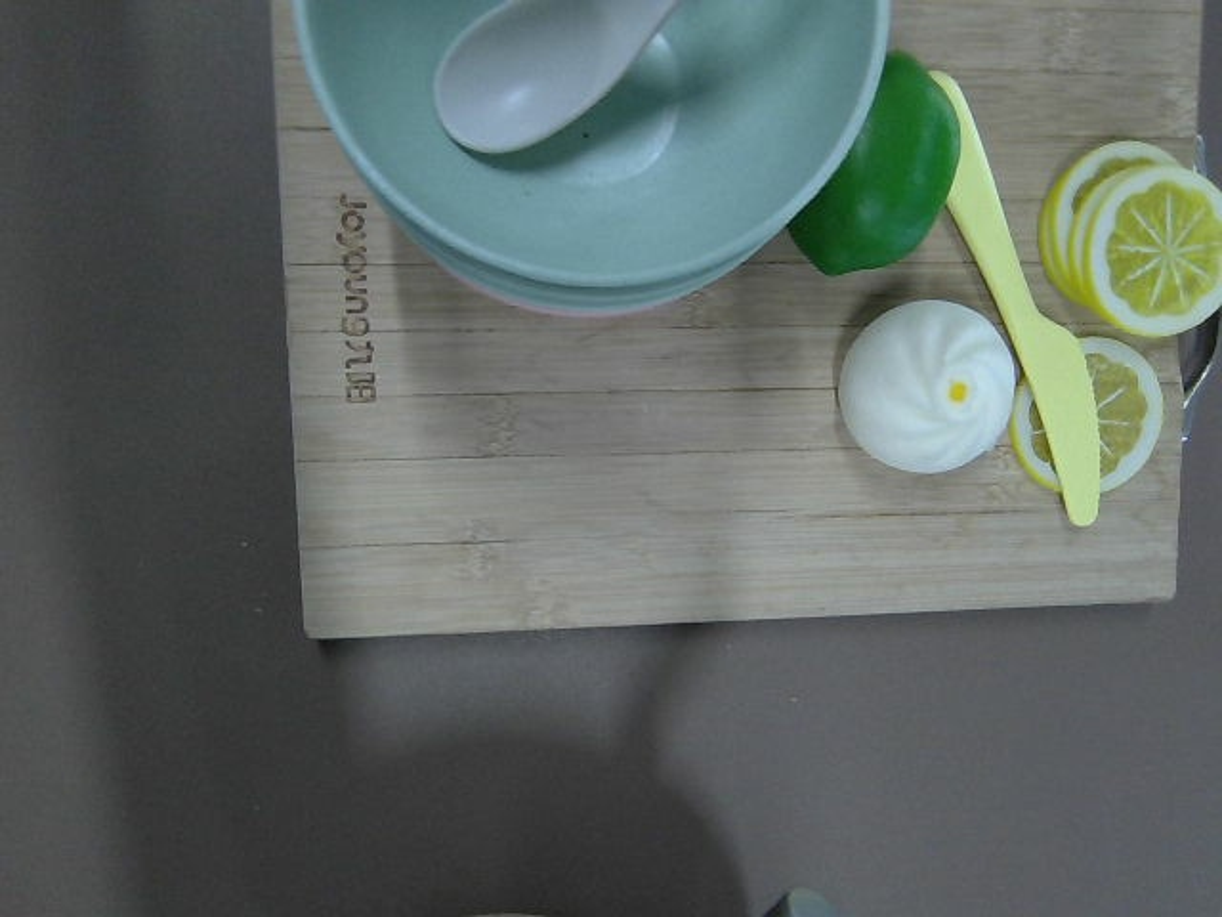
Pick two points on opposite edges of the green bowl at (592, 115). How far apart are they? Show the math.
True span ≈ 11.1 cm
Opposite edges: (350, 156), (841, 156)
Apparent span = 841 - 350 = 491 px
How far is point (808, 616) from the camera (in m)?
0.333
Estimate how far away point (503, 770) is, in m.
0.344
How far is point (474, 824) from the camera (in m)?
0.345
